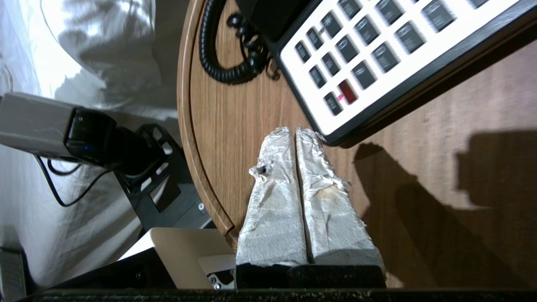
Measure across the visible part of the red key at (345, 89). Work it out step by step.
True span ≈ 1.5 cm
Edges: (341, 82), (353, 101)
Apparent span = √((353 - 341)² + (101 - 82)²) = 22 px
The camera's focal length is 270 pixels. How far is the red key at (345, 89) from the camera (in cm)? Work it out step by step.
Distance from the camera = focal length · true span / apparent span = 270 · 1.5 / 22 = 18.4 cm
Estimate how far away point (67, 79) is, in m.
0.562
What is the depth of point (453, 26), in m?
0.127
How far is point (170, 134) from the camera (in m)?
0.616
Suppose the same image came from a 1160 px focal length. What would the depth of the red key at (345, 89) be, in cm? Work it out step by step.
Distance from the camera = focal length · true span / apparent span = 1160 · 1.5 / 22 = 79.1 cm
